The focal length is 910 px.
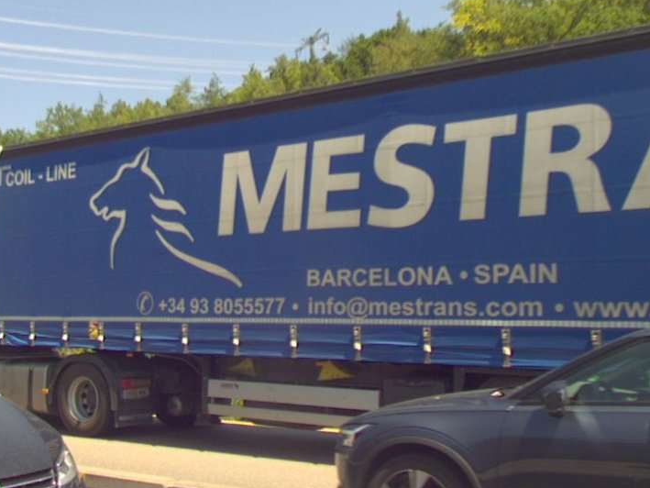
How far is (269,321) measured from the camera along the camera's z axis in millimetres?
10093

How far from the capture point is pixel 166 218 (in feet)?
36.3

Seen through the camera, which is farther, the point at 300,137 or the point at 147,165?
the point at 147,165

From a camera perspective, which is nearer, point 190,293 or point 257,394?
point 190,293

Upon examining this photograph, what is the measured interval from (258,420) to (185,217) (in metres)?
2.76

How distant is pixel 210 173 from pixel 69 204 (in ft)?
8.24

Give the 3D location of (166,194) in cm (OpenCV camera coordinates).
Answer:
(-196, -60, 1109)

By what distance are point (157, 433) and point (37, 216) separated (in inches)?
177

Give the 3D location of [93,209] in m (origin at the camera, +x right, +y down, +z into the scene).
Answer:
(-3.04, -0.46, 11.76)

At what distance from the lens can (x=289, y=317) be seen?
9950 millimetres

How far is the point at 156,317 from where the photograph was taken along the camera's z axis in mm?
11034

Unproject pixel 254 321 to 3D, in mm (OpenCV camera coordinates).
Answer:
(-813, 832, 10191)

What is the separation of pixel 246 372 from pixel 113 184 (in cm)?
291

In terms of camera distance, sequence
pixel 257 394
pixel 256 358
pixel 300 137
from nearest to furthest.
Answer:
pixel 300 137, pixel 256 358, pixel 257 394

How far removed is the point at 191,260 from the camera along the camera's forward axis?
1076 centimetres

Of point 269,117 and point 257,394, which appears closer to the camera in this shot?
point 269,117

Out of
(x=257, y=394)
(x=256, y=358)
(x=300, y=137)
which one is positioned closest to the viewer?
(x=300, y=137)

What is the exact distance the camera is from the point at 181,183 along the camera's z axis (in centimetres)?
1098

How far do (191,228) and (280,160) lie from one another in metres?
1.43

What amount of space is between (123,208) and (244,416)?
9.78 ft

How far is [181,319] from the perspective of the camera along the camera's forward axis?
10.8 metres

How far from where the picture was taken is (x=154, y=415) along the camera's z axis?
1136 centimetres

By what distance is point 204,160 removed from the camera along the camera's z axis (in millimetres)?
10786
